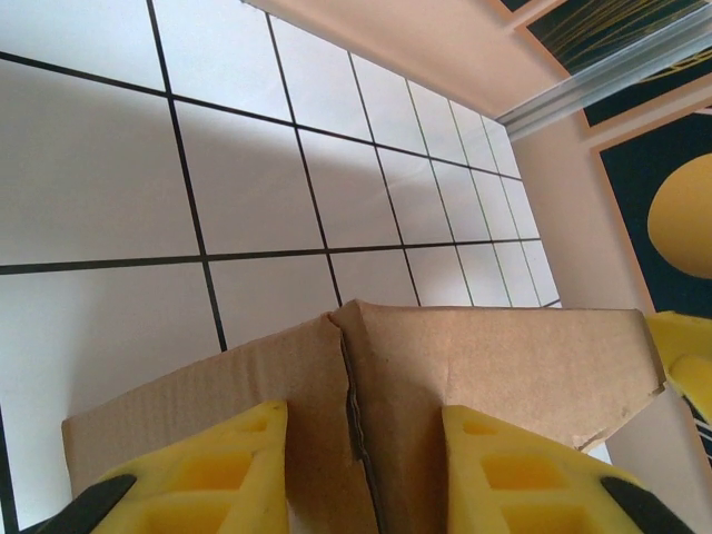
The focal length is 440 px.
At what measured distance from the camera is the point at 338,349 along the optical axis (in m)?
0.08

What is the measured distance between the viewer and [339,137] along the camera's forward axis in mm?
373

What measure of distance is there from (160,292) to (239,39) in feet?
0.66

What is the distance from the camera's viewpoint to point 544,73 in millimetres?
651

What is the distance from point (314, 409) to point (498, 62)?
615 millimetres

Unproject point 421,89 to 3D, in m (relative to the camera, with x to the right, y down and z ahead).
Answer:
(0.080, -0.213, 0.520)

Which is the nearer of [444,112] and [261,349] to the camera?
[261,349]

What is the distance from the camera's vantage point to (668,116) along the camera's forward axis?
0.64 m

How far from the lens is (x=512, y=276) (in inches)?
22.34

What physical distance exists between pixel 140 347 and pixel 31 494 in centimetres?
6.7

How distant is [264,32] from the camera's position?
13.28 inches

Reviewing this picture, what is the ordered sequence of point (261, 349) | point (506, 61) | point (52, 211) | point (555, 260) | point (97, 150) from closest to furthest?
point (261, 349) < point (52, 211) < point (97, 150) < point (506, 61) < point (555, 260)

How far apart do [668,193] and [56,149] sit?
0.75 meters

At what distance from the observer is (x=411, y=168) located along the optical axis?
45.0 cm

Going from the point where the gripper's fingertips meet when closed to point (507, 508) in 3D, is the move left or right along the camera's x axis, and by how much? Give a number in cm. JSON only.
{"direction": "right", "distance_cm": 1.7}

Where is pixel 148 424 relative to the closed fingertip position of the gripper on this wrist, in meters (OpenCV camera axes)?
(-0.064, 0.013, 0.039)

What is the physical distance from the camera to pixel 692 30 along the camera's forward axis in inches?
23.53

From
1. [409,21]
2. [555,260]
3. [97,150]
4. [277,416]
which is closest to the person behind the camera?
[277,416]

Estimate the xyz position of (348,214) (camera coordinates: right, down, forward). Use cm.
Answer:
(-0.4, -4.4, 35.3)

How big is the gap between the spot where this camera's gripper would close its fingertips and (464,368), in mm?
28

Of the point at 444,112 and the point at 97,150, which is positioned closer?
the point at 97,150

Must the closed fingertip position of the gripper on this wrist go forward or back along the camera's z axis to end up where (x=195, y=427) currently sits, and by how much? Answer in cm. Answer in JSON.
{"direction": "forward", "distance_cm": 2.1}

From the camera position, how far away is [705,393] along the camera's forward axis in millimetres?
240

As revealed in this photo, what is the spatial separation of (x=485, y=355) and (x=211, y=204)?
7.78 inches

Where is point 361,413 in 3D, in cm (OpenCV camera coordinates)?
(0.1, 2.6, 7.8)

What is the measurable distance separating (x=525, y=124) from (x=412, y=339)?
2.507 ft

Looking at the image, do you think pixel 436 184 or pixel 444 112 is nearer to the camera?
pixel 436 184
